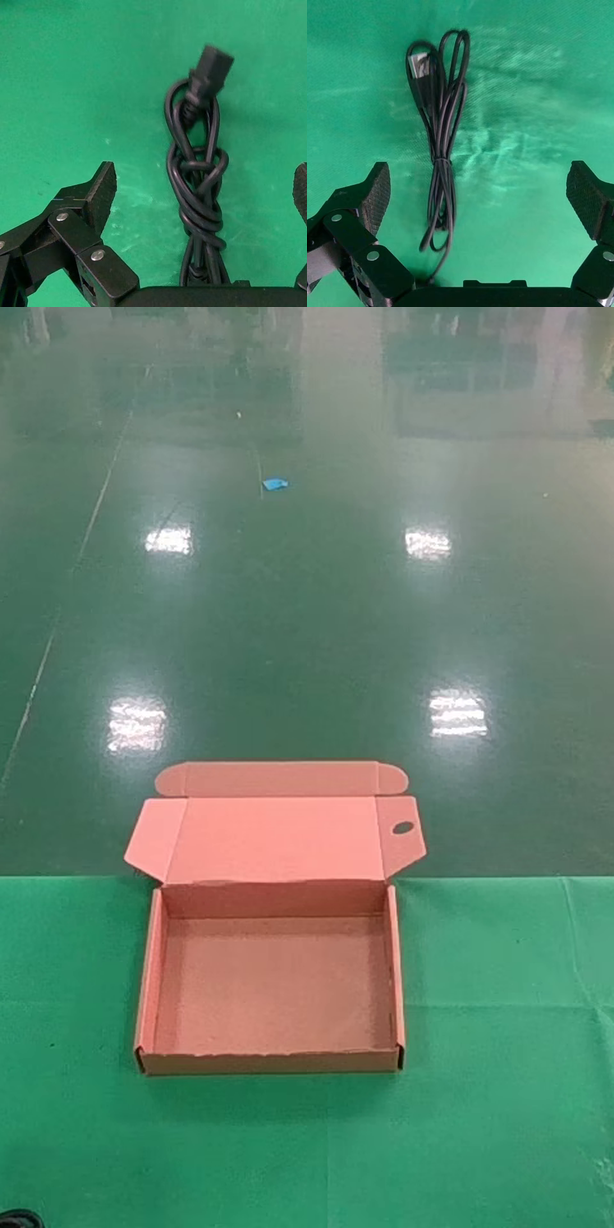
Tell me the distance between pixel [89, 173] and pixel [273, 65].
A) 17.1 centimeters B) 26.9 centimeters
A
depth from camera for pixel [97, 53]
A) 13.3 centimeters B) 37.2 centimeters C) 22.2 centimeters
C
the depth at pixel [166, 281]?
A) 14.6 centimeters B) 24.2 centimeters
B
